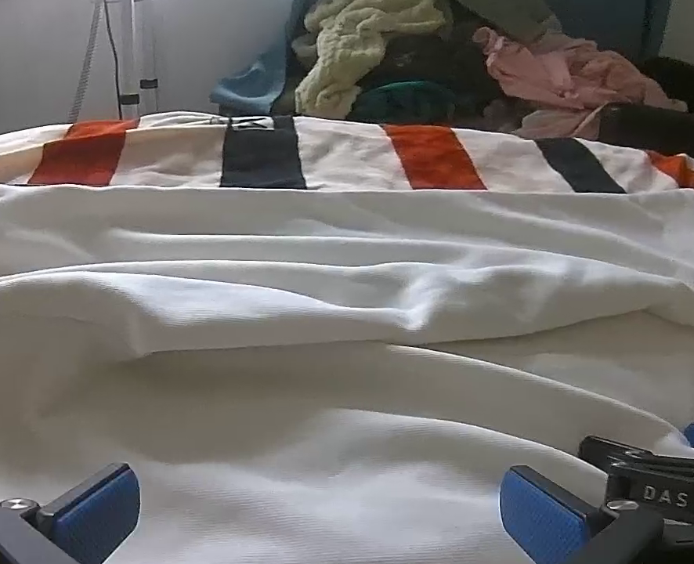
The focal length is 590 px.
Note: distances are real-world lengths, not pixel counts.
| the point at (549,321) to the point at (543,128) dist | 1.1 metres |
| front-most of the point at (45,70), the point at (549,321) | the point at (549,321) |
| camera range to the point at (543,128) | 1.4 metres |
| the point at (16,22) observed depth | 1.5 metres |
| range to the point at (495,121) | 1.4 metres |
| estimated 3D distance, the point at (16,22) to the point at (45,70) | 0.2 metres |
